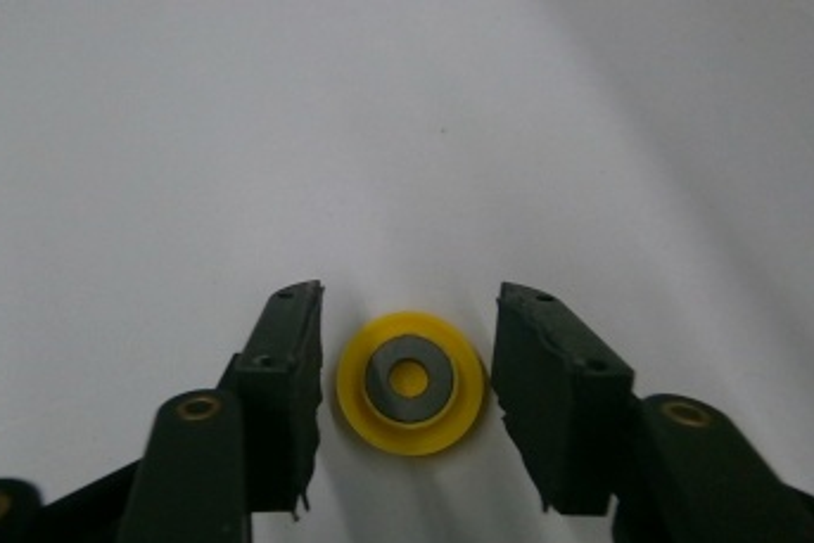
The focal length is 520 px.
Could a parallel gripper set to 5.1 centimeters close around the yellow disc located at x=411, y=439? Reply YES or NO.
YES
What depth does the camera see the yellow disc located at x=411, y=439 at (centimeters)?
Close to 10.3 centimeters.
